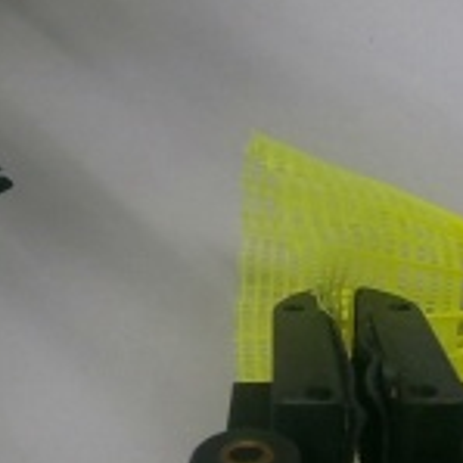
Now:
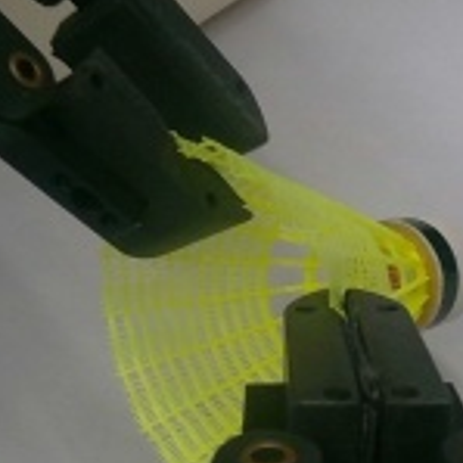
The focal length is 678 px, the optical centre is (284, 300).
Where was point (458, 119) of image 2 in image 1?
[388, 5]
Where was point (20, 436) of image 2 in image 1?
out of view
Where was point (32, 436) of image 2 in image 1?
out of view
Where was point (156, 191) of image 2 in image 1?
moved
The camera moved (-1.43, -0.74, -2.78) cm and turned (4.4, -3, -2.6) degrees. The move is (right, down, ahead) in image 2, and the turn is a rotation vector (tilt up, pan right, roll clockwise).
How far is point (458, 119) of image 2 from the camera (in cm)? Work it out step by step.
Same point in image 1: (388, 5)
Lens distortion: small
Corrected for the turn = (388, 5) rotated by (-4.4, 3, 2.6) degrees = (433, 68)
Parallax in y = 68 - 119 = -51 px
Pixels from centre = 68 - 300 = -232 px
Depth = (focal length * move down - pixels from centre * move ahead) / parallax = (678 * (-0.74) - (-232) * (-2.78)) / (-51) = (-501.72 - 644.96) / (-51) = -1146.68 / (-51) = 22.5 cm
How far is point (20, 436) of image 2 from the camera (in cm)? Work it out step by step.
Same point in image 1: out of view, so can't triangulate
Depth by eye ≈ 18.3 cm
